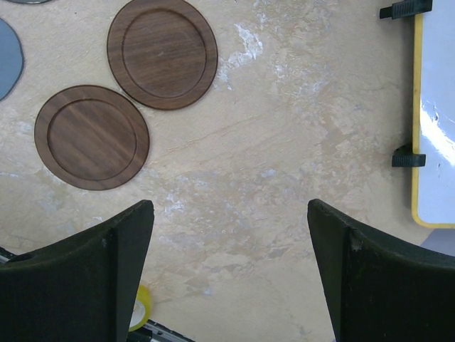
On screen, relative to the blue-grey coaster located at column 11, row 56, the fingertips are lower.
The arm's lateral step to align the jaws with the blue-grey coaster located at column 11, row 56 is 166 mm left.
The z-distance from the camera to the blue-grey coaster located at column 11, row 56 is 210 mm.
